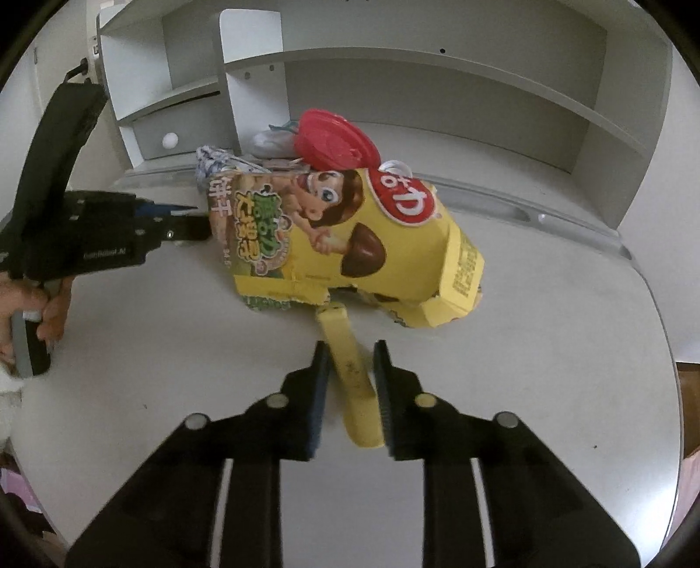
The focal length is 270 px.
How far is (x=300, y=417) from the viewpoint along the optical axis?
0.07 meters

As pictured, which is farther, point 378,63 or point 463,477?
point 378,63

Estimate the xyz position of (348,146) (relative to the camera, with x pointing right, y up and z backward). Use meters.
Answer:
(0.000, 0.137, -0.237)

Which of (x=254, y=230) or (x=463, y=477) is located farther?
(x=254, y=230)

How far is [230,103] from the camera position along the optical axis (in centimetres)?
24.2

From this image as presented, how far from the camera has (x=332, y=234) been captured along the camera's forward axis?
0.13 meters

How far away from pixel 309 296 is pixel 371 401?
0.209 ft

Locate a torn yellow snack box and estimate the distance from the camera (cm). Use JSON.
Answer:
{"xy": [372, 236], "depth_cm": 12.4}

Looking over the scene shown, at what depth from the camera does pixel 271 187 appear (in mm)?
132

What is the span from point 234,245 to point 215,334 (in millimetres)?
56

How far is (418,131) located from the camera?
34.5 cm

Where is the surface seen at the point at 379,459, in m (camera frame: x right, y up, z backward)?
(0.015, -0.083, -0.110)

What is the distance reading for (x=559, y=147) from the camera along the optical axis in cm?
28.0

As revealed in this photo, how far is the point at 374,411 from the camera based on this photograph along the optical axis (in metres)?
0.11

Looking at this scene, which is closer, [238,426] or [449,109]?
[238,426]

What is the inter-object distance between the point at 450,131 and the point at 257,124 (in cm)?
27.9

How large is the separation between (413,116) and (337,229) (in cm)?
32.0

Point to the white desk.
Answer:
[546,349]

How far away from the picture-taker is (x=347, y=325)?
0.454 ft
